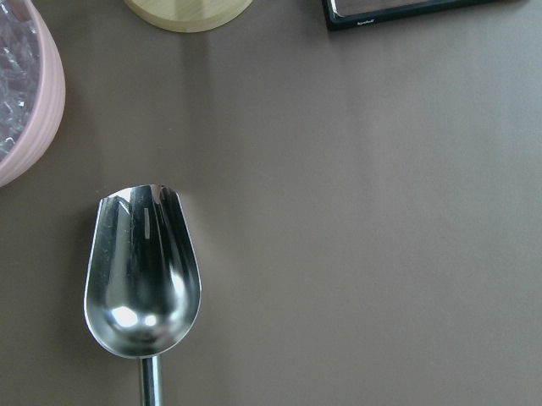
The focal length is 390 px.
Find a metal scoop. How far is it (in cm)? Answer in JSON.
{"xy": [144, 288], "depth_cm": 33.8}
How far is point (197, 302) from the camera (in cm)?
33.2
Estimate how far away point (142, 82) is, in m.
0.370
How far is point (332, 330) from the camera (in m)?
0.363
